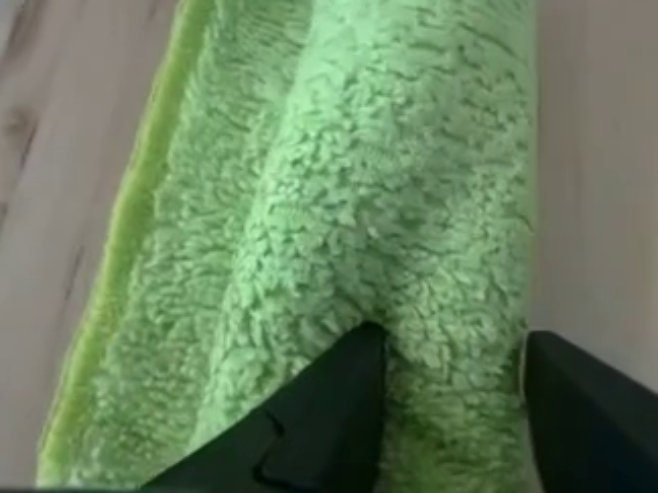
Q: Check whether the green towel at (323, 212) sits less than 3 inches away from the jaw tips. Write 1 for yes and 0 for no.
A: 1
